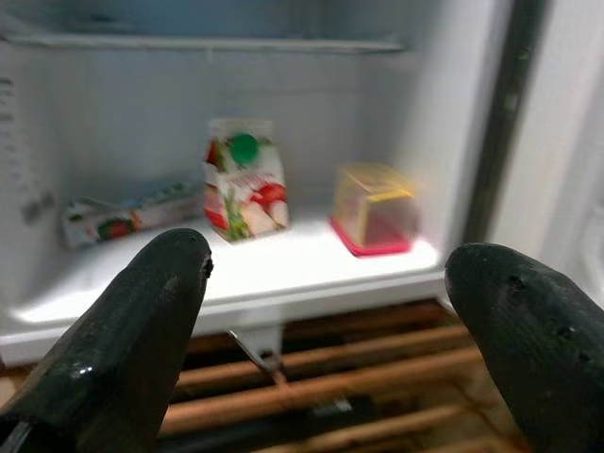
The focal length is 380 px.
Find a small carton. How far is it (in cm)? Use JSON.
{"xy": [246, 195], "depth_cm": 38.2}
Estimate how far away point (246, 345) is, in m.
0.306
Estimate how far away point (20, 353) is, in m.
0.278
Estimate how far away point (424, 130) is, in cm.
36.0
